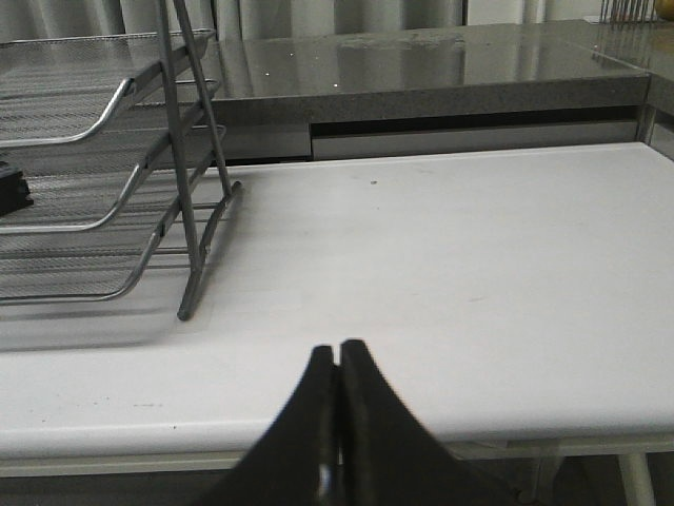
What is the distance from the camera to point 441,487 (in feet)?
0.202

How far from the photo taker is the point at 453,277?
473 millimetres

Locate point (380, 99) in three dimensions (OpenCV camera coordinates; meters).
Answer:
(0.063, -0.190, 0.701)

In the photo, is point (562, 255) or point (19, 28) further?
point (19, 28)

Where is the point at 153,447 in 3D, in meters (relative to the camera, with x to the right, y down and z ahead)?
(-0.117, 0.134, 0.340)

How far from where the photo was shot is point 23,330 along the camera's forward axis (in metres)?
0.439

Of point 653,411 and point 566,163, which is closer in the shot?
point 653,411

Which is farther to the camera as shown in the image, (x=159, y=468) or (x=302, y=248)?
(x=302, y=248)

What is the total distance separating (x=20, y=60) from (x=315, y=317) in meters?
0.481

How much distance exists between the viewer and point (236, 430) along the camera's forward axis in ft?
1.113

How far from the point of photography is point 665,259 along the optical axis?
1.574 ft

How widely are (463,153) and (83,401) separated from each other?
0.575m

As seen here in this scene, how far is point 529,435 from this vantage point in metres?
0.332

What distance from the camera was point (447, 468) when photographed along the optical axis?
66mm

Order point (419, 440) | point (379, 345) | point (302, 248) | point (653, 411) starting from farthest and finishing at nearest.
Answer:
point (302, 248) > point (379, 345) > point (653, 411) > point (419, 440)

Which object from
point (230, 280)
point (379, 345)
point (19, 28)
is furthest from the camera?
point (19, 28)

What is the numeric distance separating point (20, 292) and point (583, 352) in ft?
1.566

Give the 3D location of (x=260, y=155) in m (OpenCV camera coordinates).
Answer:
(-0.105, -0.123, 0.746)

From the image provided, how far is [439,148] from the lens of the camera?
0.744 meters

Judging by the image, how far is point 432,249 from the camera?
518mm

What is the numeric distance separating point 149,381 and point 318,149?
0.449 m

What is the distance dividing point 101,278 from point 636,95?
0.691 metres

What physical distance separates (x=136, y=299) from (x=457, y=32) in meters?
0.953
